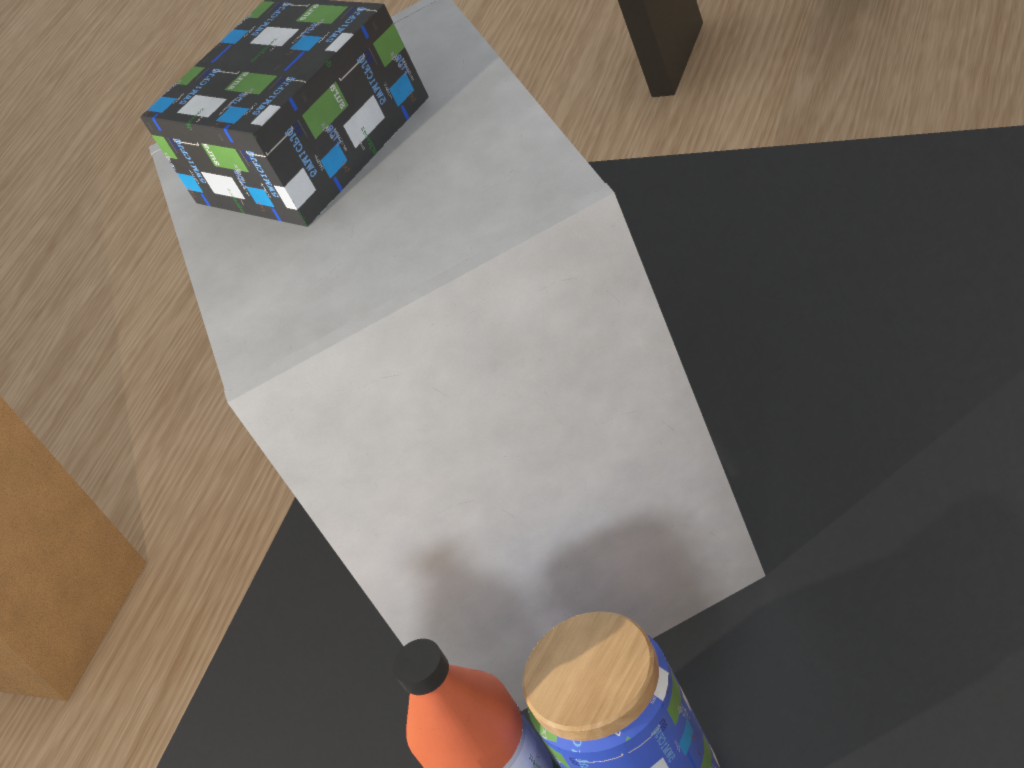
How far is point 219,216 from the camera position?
920 mm

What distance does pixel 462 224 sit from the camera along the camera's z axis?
0.815m

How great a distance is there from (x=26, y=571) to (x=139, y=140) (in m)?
1.509

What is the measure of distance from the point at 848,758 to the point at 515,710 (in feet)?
0.737

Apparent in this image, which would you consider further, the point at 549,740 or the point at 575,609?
the point at 575,609

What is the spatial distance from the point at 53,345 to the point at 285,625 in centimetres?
179.0

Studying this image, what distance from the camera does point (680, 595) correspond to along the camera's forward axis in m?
1.004

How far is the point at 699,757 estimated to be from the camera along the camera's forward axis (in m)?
0.878

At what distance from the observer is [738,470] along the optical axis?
3.613 feet

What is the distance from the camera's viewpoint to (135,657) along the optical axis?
2.094 metres

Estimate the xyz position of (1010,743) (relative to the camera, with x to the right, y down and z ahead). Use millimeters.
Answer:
(309, 223, 871)

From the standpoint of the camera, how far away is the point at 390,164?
88.9 cm

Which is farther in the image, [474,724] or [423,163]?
[423,163]

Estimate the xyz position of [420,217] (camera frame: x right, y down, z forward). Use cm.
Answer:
(-5.4, -9.9, 83.6)

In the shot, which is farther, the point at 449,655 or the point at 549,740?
the point at 449,655

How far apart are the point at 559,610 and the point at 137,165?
8.074ft

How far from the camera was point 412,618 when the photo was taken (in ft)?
3.034
